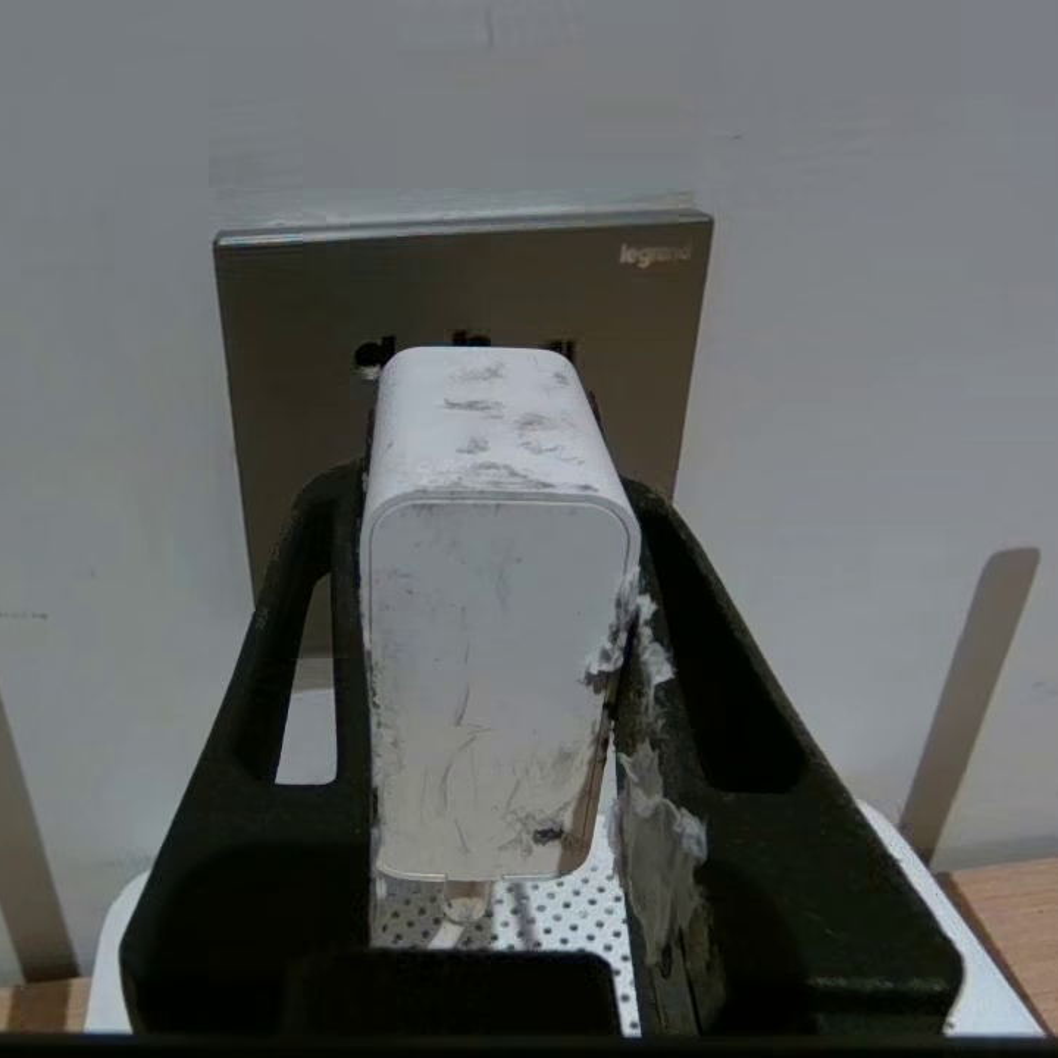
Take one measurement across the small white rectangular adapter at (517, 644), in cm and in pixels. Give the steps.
True size ≈ 2.4 cm
Edge pixels: (363, 644), (623, 644)
Size in pixels = 623 − 363 = 260 px
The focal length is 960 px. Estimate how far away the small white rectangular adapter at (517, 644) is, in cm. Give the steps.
Distance from the camera = focal length × true size ÷ size in pixels = 960 × 2.4 ÷ 260 = 8.9 cm
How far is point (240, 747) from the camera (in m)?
0.080
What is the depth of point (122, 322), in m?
0.166
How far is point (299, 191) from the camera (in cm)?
15.6
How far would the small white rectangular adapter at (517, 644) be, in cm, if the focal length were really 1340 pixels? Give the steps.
Distance from the camera = focal length × true size ÷ size in pixels = 1340 × 2.4 ÷ 260 = 12.4 cm
